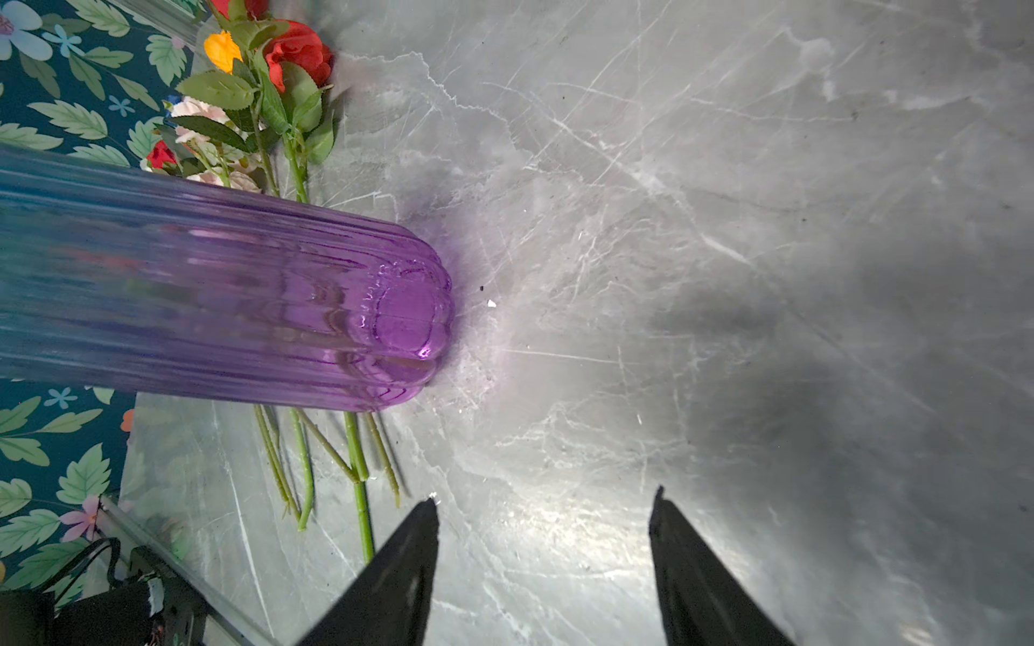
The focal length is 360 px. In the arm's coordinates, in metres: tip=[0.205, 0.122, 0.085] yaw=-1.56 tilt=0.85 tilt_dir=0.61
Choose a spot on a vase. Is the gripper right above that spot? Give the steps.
Vase: at (174, 286)
Where the gripper would land: (630, 467)
Gap right in the image ≈ -0.133 m
Gap up in the image ≈ 0.069 m
Image right, in the arm's axes = (cos(yaw), sin(yaw)) = (cos(-1.56), sin(-1.56)) = (0.011, -1.000)
Image up, in the arm's axes = (-sin(yaw), cos(yaw)) = (1.000, 0.011)
Move = gap right × image right + gap up × image up = -0.133 × (0.011, -1.000) + 0.069 × (1.000, 0.011) = (0.068, 0.134) m
Target = tip + move = (0.205, 0.122) + (0.068, 0.134) = (0.273, 0.256) m
Distance to move = √(0.068² + 0.134²) = 0.150 m
Lined up (within 0.02 m)? 0.150 ≥ 0.02, so no
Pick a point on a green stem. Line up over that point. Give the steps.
Green stem: at (299, 429)
Where the gripper would land: (630, 467)
Gap right in the image ≈ -0.271 m
Gap up in the image ≈ 0.005 m
Image right, in the arm's axes = (cos(yaw), sin(yaw)) = (cos(-1.56), sin(-1.56)) = (0.011, -1.000)
Image up, in the arm's axes = (-sin(yaw), cos(yaw)) = (1.000, 0.011)
Move = gap right × image right + gap up × image up = -0.271 × (0.011, -1.000) + 0.005 × (1.000, 0.011) = (0.002, 0.271) m
Target = tip + move = (0.205, 0.122) + (0.002, 0.271) = (0.207, 0.393) m
Distance to move = √(0.002² + 0.271²) = 0.271 m
Already lined up (within 0.02 m)? 0.271 ≥ 0.02, so no
